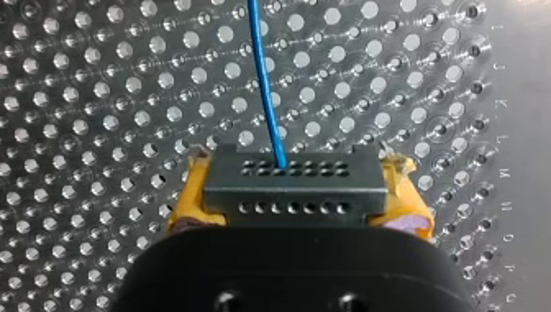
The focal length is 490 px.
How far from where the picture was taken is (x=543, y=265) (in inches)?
11.18

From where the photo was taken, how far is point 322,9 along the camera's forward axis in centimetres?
25.9

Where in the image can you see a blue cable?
[261,58]

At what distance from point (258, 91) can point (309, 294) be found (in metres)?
0.212

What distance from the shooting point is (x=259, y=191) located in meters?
0.120

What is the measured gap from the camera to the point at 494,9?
24.5 cm

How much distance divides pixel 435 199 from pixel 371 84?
0.077 meters

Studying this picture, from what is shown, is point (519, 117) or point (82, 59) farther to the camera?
point (82, 59)

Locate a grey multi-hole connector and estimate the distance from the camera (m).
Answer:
(289,192), 0.120 m

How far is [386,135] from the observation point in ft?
0.900

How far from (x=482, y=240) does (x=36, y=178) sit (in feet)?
0.908

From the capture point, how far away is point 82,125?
11.91 inches

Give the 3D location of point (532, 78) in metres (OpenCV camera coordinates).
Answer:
(0.134, -0.041, 0.252)

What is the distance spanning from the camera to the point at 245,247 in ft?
0.279

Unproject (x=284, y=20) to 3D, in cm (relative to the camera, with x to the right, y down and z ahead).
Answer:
(0.5, -7.3, 26.4)

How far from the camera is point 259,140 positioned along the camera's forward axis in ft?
0.946

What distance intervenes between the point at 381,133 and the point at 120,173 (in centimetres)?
16.1

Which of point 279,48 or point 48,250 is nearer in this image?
point 279,48

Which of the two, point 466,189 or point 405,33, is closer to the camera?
point 405,33
